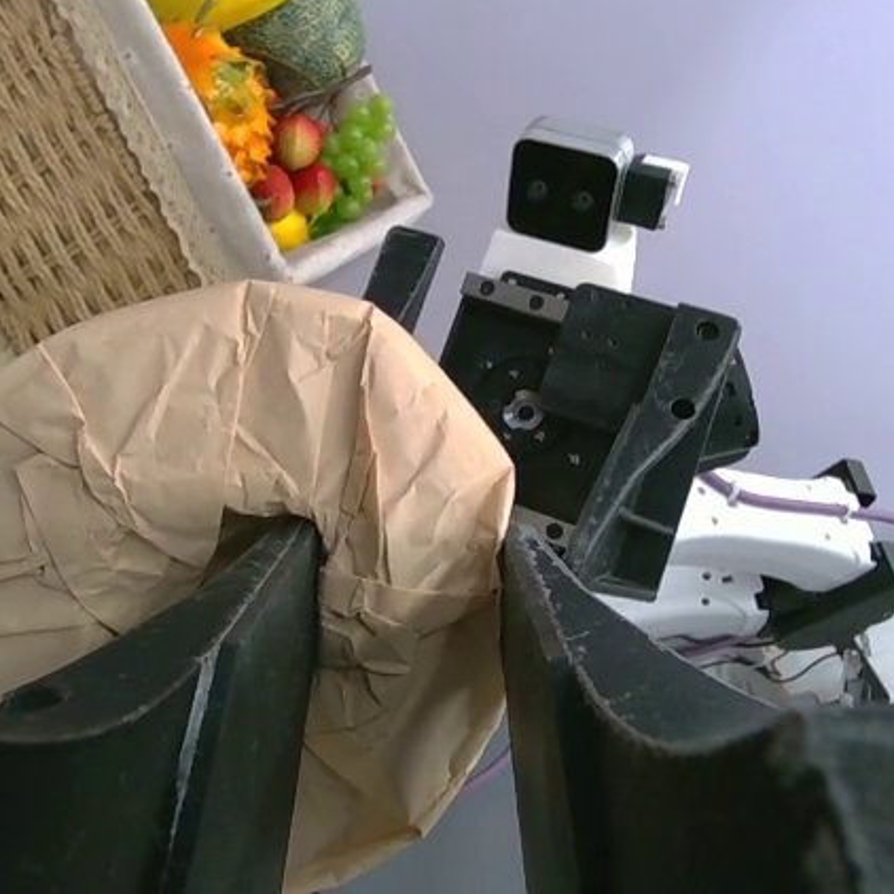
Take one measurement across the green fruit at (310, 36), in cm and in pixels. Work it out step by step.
Real span ≈ 7.0 cm
Endpoints: (279, 5), (348, 74)
Span in pixels = sqrt((348 - 279)^2 + (74 - 5)^2) = 98 px
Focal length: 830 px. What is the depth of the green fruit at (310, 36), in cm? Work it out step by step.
Depth = focal length * real span / span in pixels = 830 * 7.0 / 98 = 59.3 cm
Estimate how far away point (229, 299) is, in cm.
13.6
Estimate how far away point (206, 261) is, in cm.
44.6
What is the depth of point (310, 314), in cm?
13.5
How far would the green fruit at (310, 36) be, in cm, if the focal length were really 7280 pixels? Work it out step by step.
Depth = focal length * real span / span in pixels = 7280 * 7.0 / 98 = 520.0 cm
